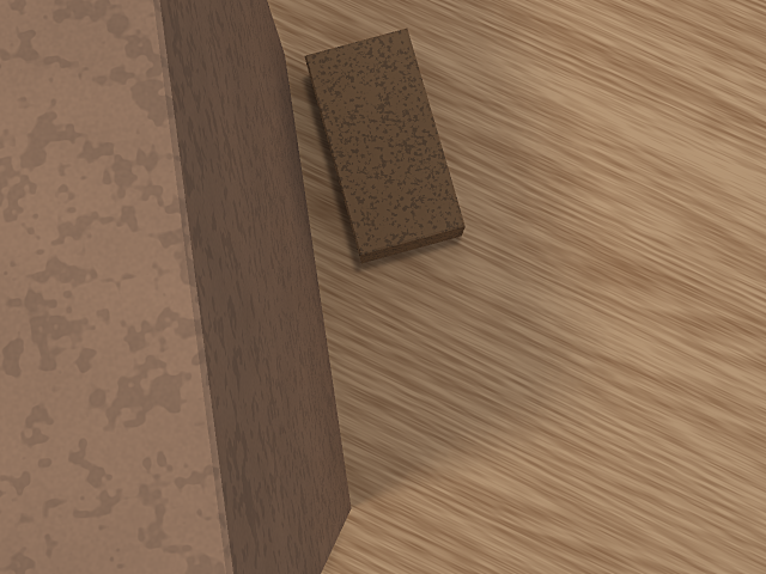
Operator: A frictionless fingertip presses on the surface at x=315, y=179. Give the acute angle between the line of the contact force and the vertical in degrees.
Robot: 0
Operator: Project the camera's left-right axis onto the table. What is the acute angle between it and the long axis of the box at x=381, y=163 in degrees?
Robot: 75
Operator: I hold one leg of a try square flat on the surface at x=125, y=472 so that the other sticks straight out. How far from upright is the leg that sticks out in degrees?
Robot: 0
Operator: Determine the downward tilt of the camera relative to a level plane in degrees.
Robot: 82
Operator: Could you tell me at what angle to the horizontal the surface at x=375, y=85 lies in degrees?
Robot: 0
